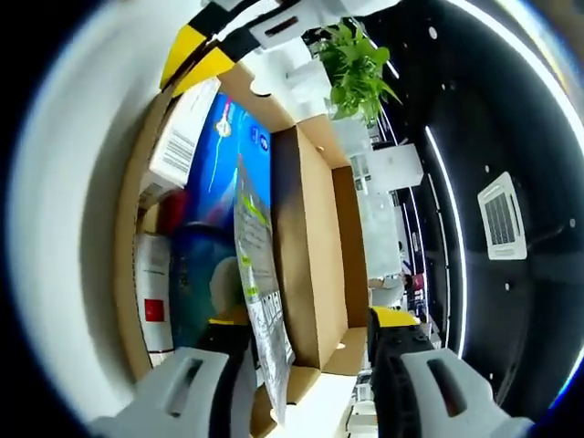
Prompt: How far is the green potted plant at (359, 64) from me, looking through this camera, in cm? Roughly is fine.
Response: 41 cm.

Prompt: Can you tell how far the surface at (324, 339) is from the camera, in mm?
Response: 184 mm.

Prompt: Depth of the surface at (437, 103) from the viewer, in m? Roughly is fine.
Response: 2.49 m.

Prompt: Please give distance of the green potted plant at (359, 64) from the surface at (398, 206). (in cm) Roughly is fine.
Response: 542 cm.

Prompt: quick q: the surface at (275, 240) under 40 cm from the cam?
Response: Yes.

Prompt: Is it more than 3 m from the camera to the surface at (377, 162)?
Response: Yes.

